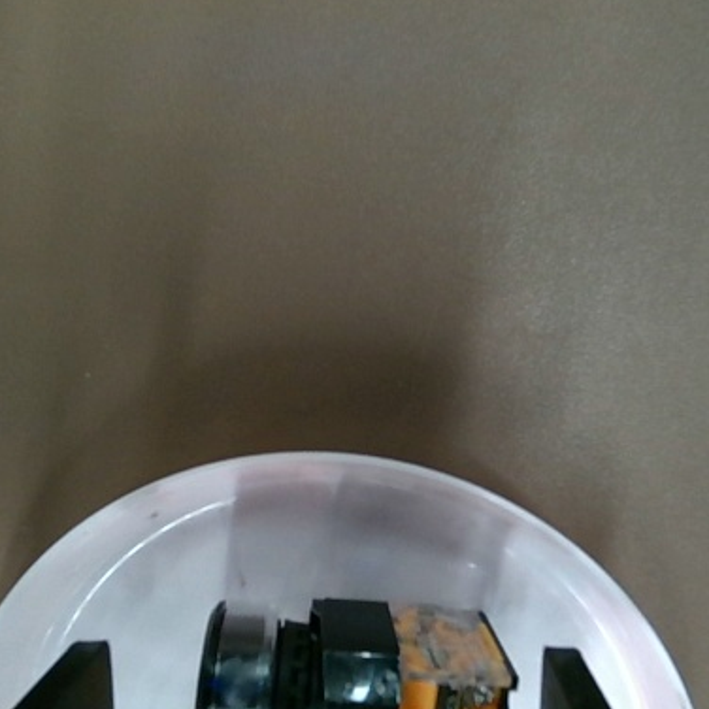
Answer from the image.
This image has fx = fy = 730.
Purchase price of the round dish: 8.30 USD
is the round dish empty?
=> No, there's a part sitting in it.
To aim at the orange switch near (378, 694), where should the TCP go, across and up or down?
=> 1.0 centimetres right and 0.2 centimetres down
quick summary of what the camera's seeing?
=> A black and orange part with a silvery ring sits in a round white dish on a plain brown surface, with black gripper fingertips on either side of it.
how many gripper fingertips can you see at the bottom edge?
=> Two
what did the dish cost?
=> 8.30 USD
